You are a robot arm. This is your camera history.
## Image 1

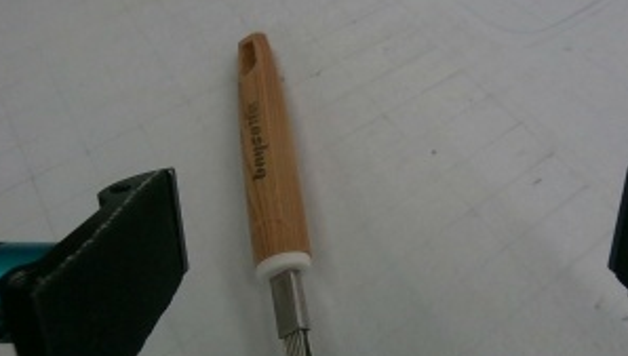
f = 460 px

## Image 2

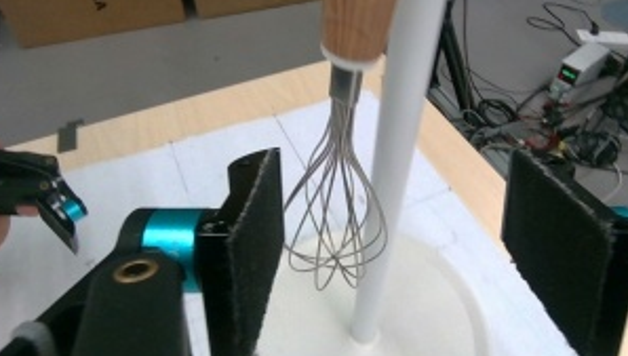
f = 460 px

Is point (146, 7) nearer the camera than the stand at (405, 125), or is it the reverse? the stand at (405, 125)
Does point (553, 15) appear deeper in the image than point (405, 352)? yes
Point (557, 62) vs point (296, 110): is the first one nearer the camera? no
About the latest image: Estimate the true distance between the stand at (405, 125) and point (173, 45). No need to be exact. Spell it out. seventy-one inches
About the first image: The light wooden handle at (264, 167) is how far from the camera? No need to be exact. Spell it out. seven inches
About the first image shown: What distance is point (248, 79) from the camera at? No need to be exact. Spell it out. eight inches
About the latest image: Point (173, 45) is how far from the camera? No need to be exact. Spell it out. seventy-two inches
